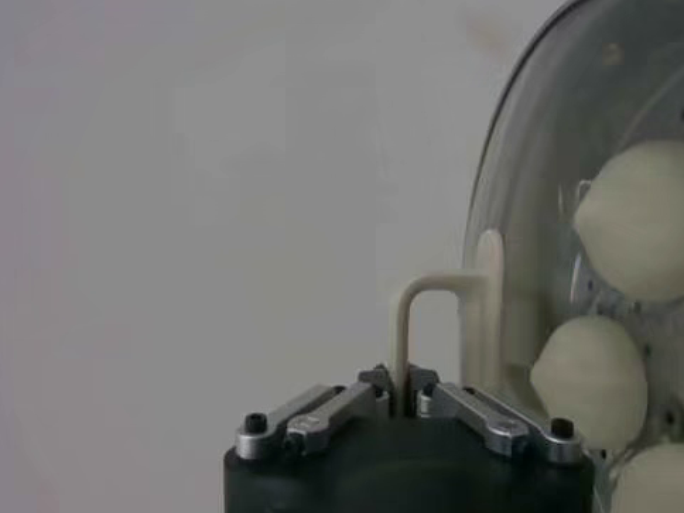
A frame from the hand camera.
How far is the spot at pixel (438, 298) beyond the spot at pixel (567, 352) as seen from the camera? (in metres) Digits only.
0.234
is the spot at pixel (308, 158) closer than 0.22 m to the camera
True or false?
False
distance from camera to the spot at pixel (164, 47)? (in metres) Digits only.
0.510
